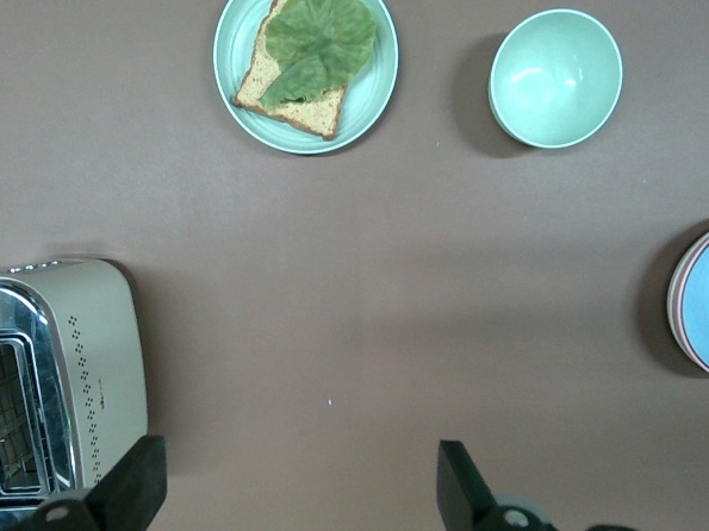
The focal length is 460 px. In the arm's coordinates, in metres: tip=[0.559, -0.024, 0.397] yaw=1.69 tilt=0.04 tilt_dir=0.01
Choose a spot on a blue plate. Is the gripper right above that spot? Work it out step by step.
Blue plate: at (368, 94)
Where the gripper would land: (324, 299)
Error right in the picture ≈ 0.055 m
Error up in the picture ≈ 0.231 m
Picture right, in the arm's axes = (cos(yaw), sin(yaw)) = (cos(1.69), sin(1.69)) = (-0.119, 0.993)
Picture up, in the arm's axes = (-sin(yaw), cos(yaw)) = (-0.993, -0.119)
Move = error right × picture right + error up × picture up = 0.055 × (-0.119, 0.993) + 0.231 × (-0.993, -0.119) = (-0.236, 0.027) m
Target = tip + move = (0.559, -0.024) + (-0.236, 0.027) = (0.323, 0.003) m
Length of the move = √((-0.236)² + 0.027²) = 0.238 m
Lined up (within 0.02 m)? 0.238 ≥ 0.02, so no
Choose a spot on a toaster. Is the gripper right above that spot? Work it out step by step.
Toaster: at (45, 354)
Where the gripper would land: (324, 299)
Error right in the picture ≈ -0.234 m
Error up in the picture ≈ -0.015 m
Picture right, in the arm's axes = (cos(yaw), sin(yaw)) = (cos(1.69), sin(1.69)) = (-0.119, 0.993)
Picture up, in the arm's axes = (-sin(yaw), cos(yaw)) = (-0.993, -0.119)
Move = error right × picture right + error up × picture up = -0.234 × (-0.119, 0.993) + (-0.015) × (-0.993, -0.119) = (0.043, -0.231) m
Target = tip + move = (0.559, -0.024) + (0.043, -0.231) = (0.602, -0.255) m
Length of the move = √(0.043² + (-0.231)²) = 0.235 m
Lined up (within 0.02 m)? 0.235 ≥ 0.02, so no
